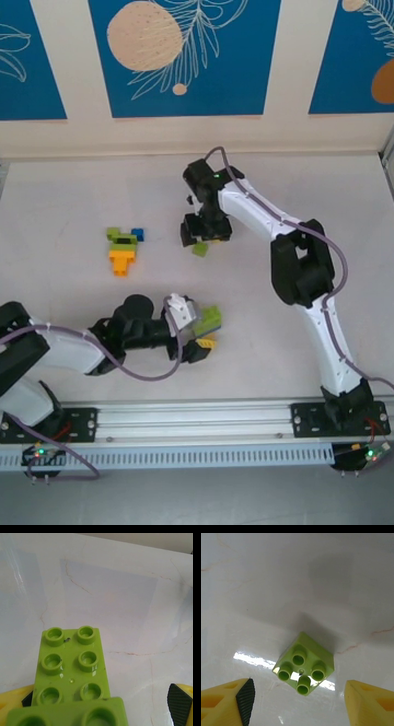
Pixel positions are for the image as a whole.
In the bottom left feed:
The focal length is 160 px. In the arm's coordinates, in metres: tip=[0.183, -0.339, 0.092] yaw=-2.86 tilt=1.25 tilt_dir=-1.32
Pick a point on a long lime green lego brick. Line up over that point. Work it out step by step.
Long lime green lego brick: at (71, 663)
Where the gripper would land: (107, 691)
Error right in the image ≈ -0.019 m
Error up in the image ≈ 0.003 m
Image right, in the arm's axes = (cos(yaw), sin(yaw)) = (cos(-2.86), sin(-2.86)) = (-0.961, -0.278)
Image up, in the arm's axes = (-sin(yaw), cos(yaw)) = (0.278, -0.961)
Move = error right × image right + error up × image up = -0.019 × (-0.961, -0.278) + 0.003 × (0.278, -0.961) = (0.019, 0.002) m
Goal = tip + move = (0.183, -0.339) + (0.019, 0.002) = (0.202, -0.337) m
Distance to move = √(0.019² + 0.002²) = 0.019 m
Lined up before moving (within 0.02 m)? 0.019 < 0.02, so yes
